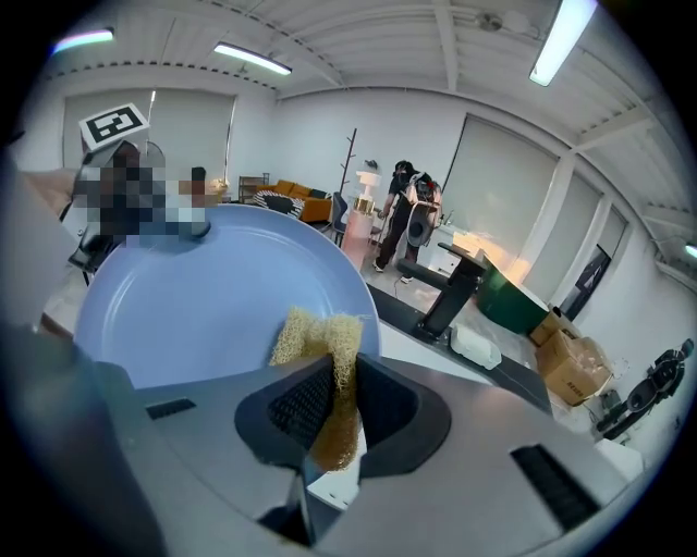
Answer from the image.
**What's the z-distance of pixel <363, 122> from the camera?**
220 cm

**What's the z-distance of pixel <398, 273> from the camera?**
220 cm

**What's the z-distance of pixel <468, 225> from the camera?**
212 cm

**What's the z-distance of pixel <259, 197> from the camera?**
312 cm

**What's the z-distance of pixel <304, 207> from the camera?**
266 cm

